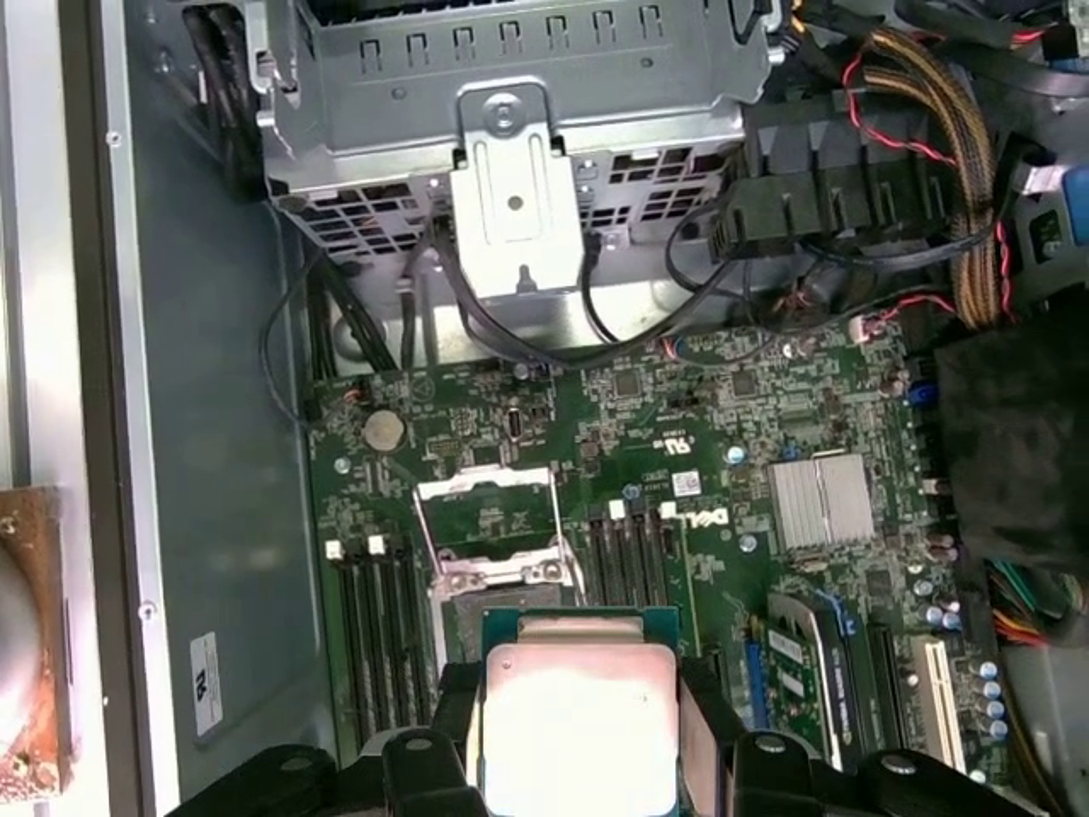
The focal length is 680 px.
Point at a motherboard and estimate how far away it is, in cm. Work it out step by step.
Location: (751, 494)
Edges: (324, 587), (956, 552)
Apparent size = √((956 - 324)² + (587 - 552)²) = 633 px
True size ≈ 30.6 cm
Depth = focal length · true size / apparent size = 680 · 30.6 / 633 = 32.9 cm
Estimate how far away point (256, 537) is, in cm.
27.1
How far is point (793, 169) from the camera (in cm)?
27.0
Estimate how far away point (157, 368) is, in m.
0.199
